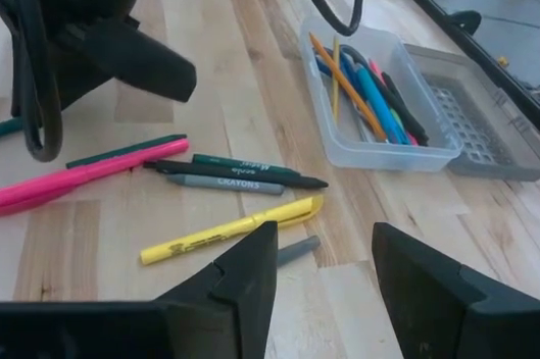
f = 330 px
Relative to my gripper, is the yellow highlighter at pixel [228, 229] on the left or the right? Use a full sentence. With respect to the fingers, the yellow highlighter at pixel [228, 229] is located on the left.
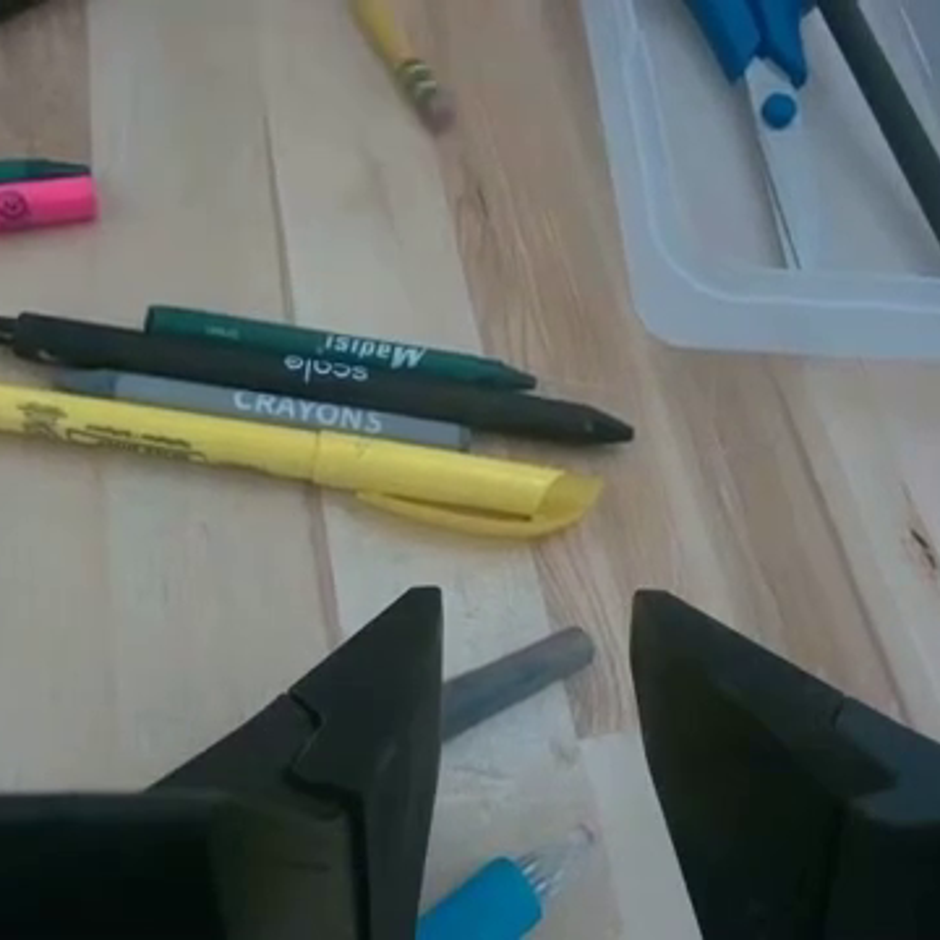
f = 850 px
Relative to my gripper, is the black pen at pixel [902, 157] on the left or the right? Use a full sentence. With respect to the fingers, the black pen at pixel [902, 157] is located on the right.
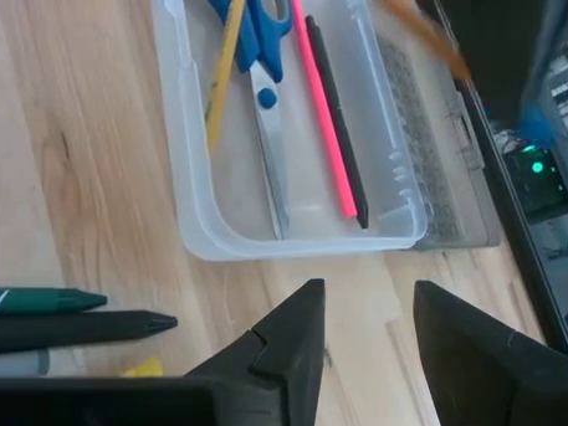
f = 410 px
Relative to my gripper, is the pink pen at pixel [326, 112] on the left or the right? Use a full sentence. With respect to the fingers, the pink pen at pixel [326, 112] is located on the left.
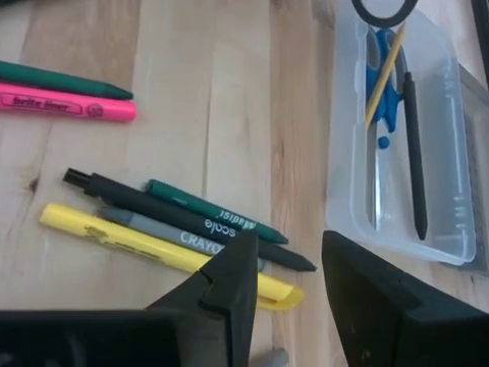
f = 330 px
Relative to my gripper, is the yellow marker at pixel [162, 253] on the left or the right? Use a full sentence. With respect to the fingers, the yellow marker at pixel [162, 253] is located on the left.
